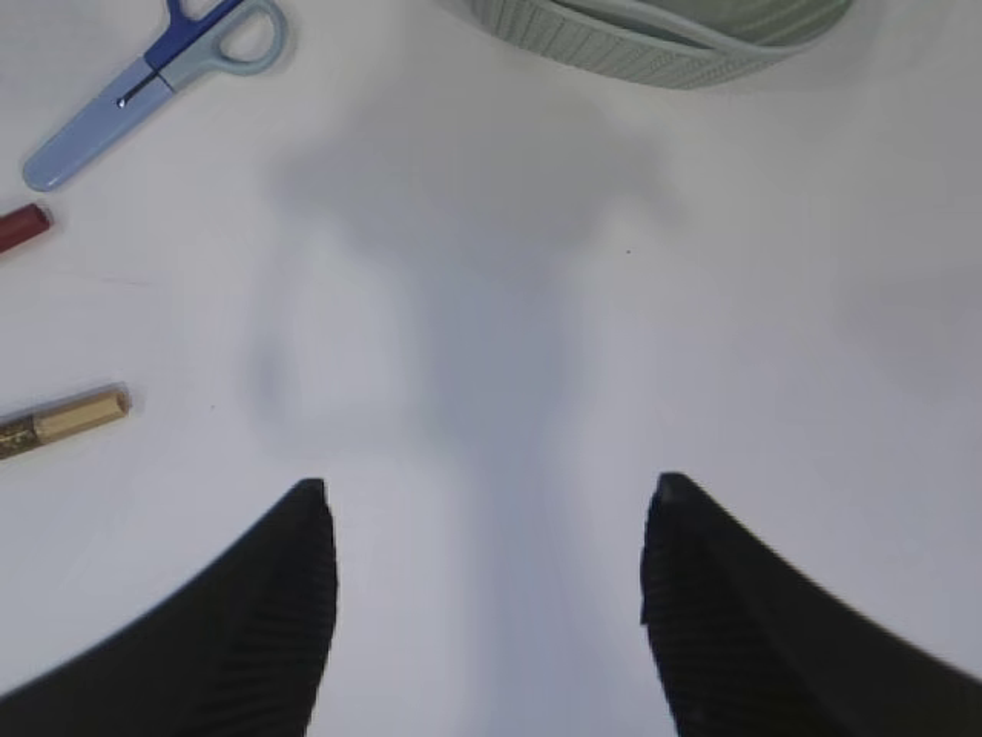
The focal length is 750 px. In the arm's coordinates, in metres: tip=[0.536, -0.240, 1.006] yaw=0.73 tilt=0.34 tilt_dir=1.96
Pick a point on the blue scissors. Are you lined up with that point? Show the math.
Blue scissors: pixel (189, 52)
Going straight down, the gripper lands at: (420, 347)
Error right in the image ≈ -0.091 m
Error up in the image ≈ 0.123 m
Image right, in the arm's axes = (cos(yaw), sin(yaw)) = (cos(0.73), sin(0.73)) = (0.745, 0.667)
Image up, in the arm's axes = (-sin(yaw), cos(yaw)) = (-0.667, 0.745)
Move = error right · image right + error up · image up = -0.091 · (0.745, 0.667) + 0.123 · (-0.667, 0.745) = (-0.150, 0.031) m
Goal = tip + move = (0.536, -0.240) + (-0.150, 0.031) = (0.386, -0.209) m
Distance to move = √((-0.150)² + 0.031²) = 0.153 m
Lined up (within 0.02 m)? 0.153 ≥ 0.02, so no
